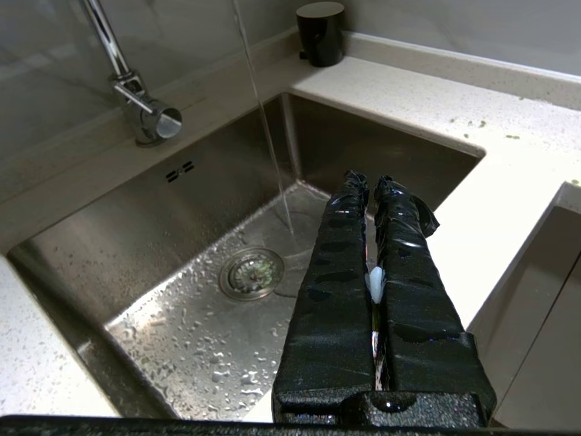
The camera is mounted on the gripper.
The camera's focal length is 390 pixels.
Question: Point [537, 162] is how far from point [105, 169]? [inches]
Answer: 24.2 inches

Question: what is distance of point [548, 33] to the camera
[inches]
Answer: 21.0 inches

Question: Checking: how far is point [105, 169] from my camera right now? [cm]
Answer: 62.6 centimeters

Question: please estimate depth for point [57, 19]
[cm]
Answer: 56.4 centimeters

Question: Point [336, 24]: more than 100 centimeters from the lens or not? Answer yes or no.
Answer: no

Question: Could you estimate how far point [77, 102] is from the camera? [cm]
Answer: 61.7 centimeters

